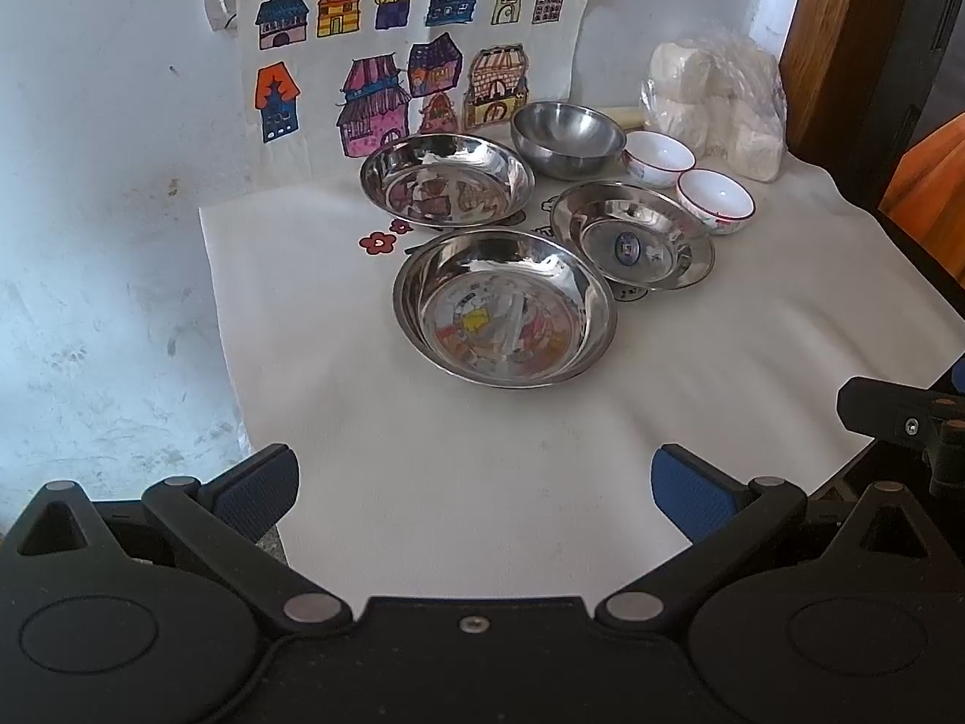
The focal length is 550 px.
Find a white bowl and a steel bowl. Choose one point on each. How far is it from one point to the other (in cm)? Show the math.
White bowl: at (723, 207), depth ≈ 54.9 cm
Steel bowl: at (499, 306), depth ≈ 42.7 cm
Gap across the image ≈ 27.6 cm
Depth gap = 54.9 - 42.7 = 12.2 cm
Distance = sqrt(gap across the image^2 + depth gap^2) = sqrt(27.6^2 + 12.2^2) = 30.2 cm
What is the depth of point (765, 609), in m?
0.053
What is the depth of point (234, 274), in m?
0.441
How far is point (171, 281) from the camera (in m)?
0.548
